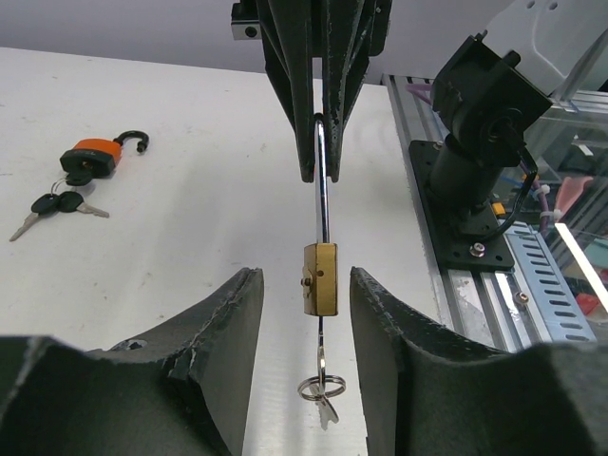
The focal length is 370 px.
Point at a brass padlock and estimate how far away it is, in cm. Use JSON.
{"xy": [319, 271], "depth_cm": 13.2}
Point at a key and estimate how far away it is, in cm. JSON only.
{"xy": [45, 206], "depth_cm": 32.9}
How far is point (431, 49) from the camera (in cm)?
58.9
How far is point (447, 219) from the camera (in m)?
0.365
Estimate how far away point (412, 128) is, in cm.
50.0
